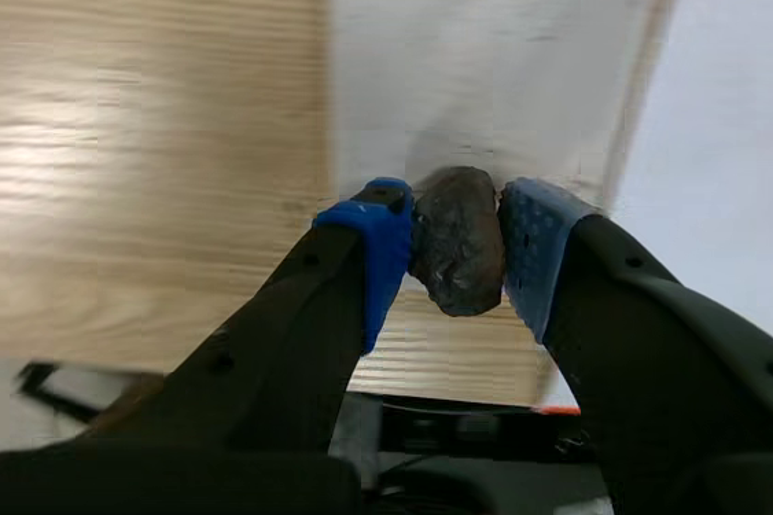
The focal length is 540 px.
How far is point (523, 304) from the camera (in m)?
0.131
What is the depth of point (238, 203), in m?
0.132
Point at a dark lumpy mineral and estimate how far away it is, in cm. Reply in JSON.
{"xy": [457, 257], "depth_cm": 12.7}
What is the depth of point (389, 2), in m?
0.106
